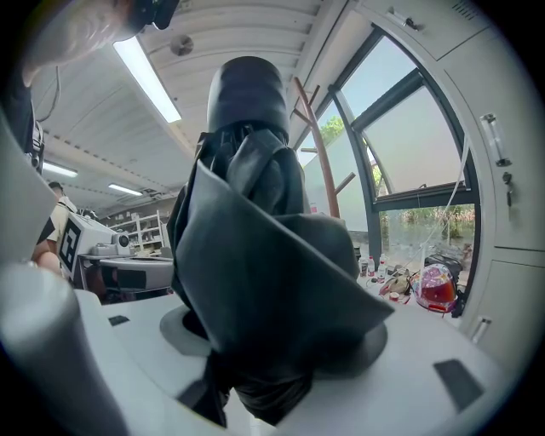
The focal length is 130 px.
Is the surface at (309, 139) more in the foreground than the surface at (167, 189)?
yes
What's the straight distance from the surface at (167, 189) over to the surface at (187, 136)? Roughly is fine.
2.6m
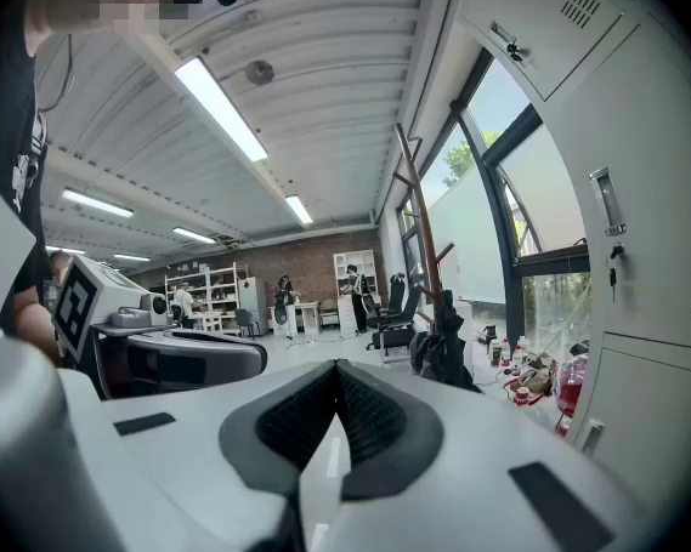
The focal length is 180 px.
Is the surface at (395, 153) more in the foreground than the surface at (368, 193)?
yes
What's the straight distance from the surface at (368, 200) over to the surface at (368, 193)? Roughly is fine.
0.3m
